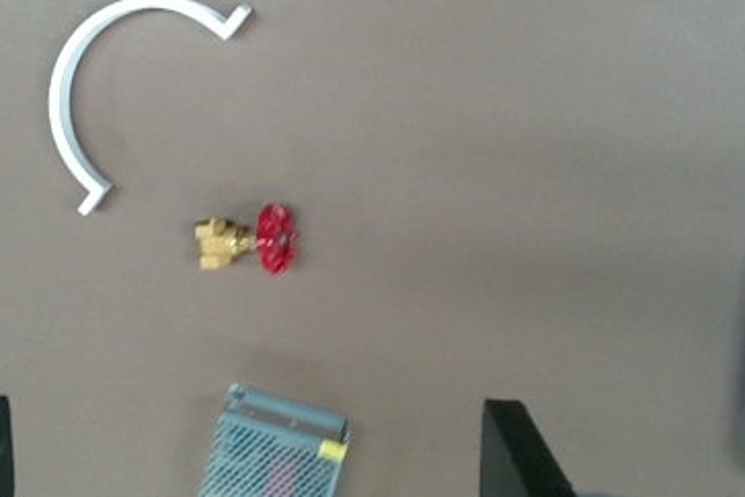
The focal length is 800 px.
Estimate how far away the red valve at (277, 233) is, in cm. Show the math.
Actual span ≈ 5.1 cm
Edge pixels: (277, 204), (277, 274)
Span in pixels = 274 − 204 = 70 px
Depth = focal length × actual span ÷ span in pixels = 800 × 5.1 ÷ 70 = 58.3 cm
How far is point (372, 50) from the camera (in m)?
0.600
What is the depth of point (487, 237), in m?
0.611
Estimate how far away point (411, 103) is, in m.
0.603
